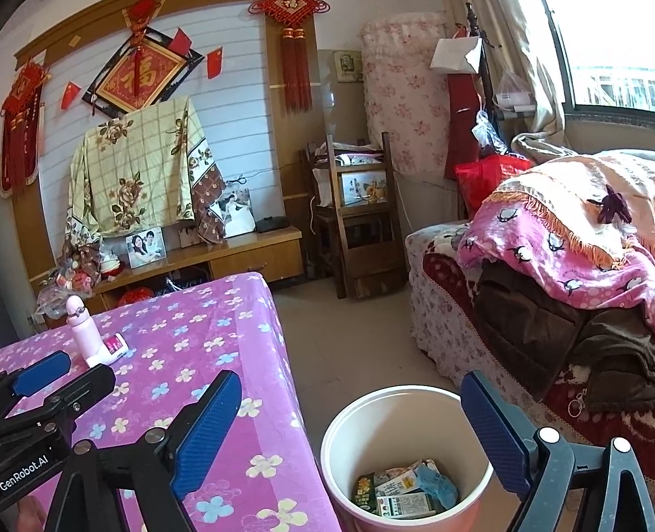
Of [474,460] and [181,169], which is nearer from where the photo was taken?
[474,460]

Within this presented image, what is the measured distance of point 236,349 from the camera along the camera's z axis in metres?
0.518

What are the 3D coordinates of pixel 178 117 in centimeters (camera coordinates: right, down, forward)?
(-88.5, -89.5, 140.9)

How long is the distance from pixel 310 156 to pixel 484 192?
45.60 inches

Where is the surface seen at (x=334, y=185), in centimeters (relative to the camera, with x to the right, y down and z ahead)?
(3.4, -41.9, 147.7)

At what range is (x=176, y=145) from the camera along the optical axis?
1454 mm

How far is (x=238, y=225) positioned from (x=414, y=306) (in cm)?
122.3

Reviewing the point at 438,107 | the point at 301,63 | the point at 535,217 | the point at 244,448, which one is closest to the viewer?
the point at 244,448

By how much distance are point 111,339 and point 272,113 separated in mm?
1677

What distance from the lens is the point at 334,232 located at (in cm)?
157.5

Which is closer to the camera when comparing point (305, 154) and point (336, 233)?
point (336, 233)

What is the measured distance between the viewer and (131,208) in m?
1.472

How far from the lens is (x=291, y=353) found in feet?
4.018

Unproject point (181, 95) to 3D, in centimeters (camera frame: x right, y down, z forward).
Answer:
(-95.1, -112.2, 148.4)

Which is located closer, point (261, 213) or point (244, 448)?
point (244, 448)

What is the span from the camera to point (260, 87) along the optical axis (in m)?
1.634

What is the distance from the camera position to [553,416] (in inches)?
15.92

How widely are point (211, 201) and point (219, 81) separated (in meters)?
0.851

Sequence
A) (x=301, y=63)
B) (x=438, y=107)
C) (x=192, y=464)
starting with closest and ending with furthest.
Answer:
(x=192, y=464) → (x=438, y=107) → (x=301, y=63)

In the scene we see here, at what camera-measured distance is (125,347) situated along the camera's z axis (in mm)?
525

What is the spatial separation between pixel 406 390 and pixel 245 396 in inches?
10.84

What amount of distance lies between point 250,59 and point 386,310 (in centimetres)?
182.4

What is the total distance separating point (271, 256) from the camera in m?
1.631
